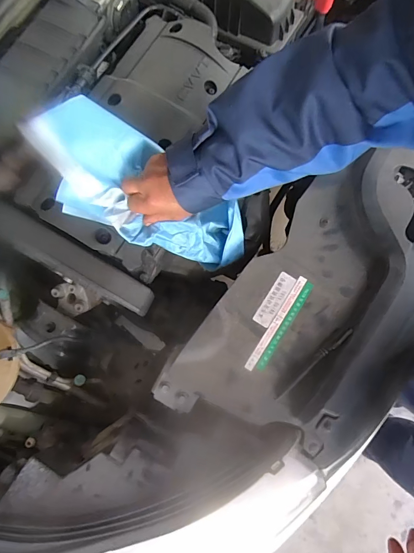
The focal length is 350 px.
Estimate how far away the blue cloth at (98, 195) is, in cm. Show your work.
Edges: (27, 121), (236, 260)
Physical size ~ 34.6 cm
Size in the image = sqrt((236 - 27)**2 + (260 - 121)**2) = 251 px
Depth = focal length * physical size / size in the image = 350 * 34.6 / 251 = 48.2 cm
